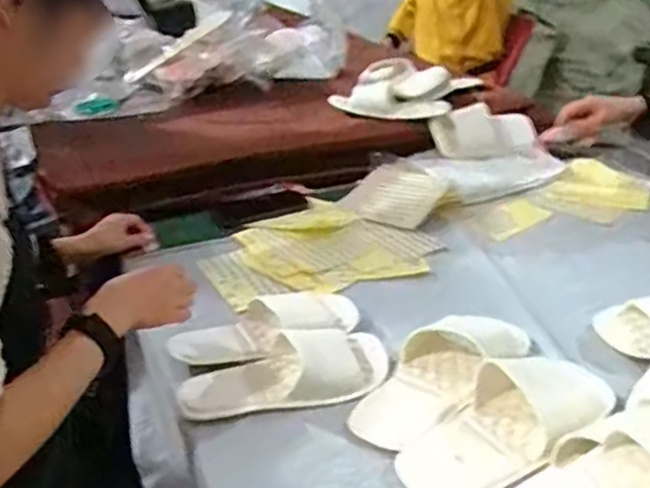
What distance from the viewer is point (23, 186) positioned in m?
1.520

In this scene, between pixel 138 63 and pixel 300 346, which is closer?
pixel 300 346

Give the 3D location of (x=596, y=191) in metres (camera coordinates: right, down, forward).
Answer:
(0.509, -0.098, 1.304)

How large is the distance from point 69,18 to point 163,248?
0.534 meters

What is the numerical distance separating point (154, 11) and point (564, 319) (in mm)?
691

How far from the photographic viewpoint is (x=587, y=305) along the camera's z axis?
1.026 meters

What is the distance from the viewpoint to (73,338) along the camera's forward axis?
689mm

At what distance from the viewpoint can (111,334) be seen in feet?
2.431

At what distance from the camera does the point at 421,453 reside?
69.8 centimetres

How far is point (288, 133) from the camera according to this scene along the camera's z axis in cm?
129.9

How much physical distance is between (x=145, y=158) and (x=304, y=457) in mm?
689

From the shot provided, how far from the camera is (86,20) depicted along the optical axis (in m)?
0.652

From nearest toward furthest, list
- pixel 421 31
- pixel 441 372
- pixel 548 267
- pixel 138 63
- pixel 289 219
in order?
pixel 441 372 < pixel 548 267 < pixel 289 219 < pixel 138 63 < pixel 421 31

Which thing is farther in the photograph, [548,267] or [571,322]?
[548,267]

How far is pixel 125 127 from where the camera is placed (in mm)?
1315

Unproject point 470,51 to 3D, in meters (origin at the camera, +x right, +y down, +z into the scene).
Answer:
(0.424, -0.562, 2.023)

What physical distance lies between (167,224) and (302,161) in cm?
27.8

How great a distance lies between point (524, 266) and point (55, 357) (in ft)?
2.389

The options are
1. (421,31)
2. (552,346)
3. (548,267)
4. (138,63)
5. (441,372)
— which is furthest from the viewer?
(421,31)

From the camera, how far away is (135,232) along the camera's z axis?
1.114 m

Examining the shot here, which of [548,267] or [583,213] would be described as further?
[583,213]

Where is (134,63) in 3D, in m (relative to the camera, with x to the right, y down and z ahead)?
(-0.444, -0.421, 1.620)

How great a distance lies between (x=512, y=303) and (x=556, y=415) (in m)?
0.311
